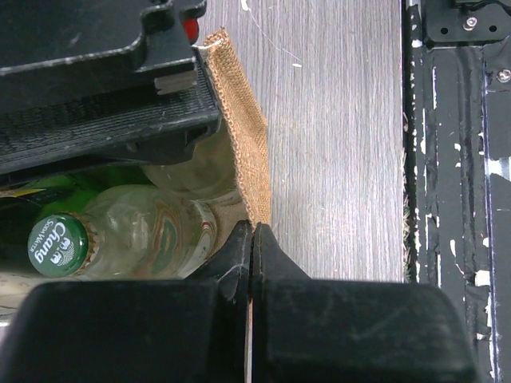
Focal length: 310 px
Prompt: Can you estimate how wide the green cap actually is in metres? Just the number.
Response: 0.025

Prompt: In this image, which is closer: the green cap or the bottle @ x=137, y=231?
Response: green cap

